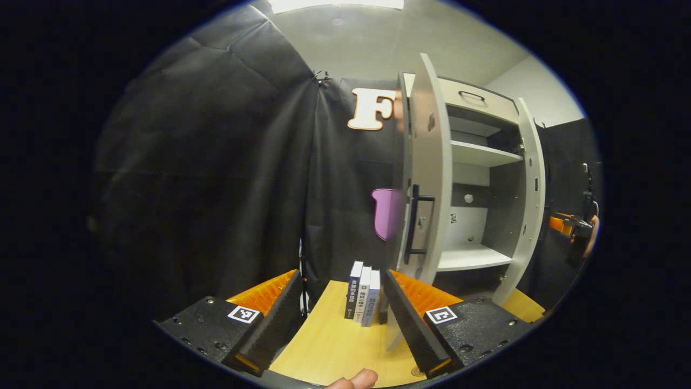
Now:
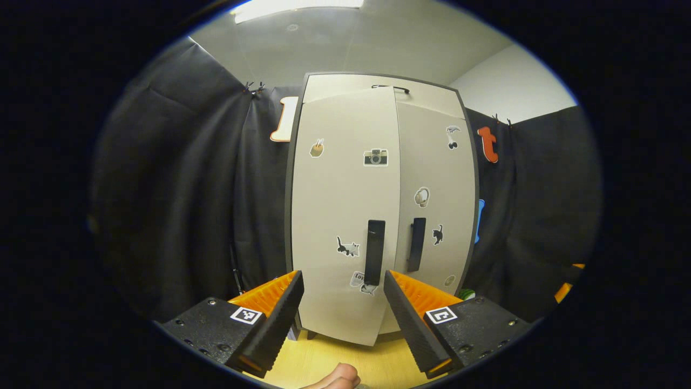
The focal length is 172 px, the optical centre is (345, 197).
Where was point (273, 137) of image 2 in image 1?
[351, 124]
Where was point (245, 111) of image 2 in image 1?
[315, 97]
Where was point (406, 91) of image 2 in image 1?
[482, 98]
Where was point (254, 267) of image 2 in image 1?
[322, 254]
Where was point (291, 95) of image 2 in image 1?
[362, 87]
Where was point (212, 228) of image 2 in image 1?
[288, 211]
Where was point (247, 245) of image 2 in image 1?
[319, 229]
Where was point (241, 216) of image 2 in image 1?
[315, 200]
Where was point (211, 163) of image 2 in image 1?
[291, 144]
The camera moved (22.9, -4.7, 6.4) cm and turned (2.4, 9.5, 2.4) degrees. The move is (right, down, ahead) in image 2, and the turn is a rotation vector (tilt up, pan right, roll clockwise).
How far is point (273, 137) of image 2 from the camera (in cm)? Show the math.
In image 1: (351, 124)
Lens distortion: too large to triangulate
Depth by eye ≈ 73.6 cm
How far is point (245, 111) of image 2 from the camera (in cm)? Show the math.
In image 1: (315, 97)
Lens distortion: too large to triangulate
Depth by eye ≈ 72.0 cm
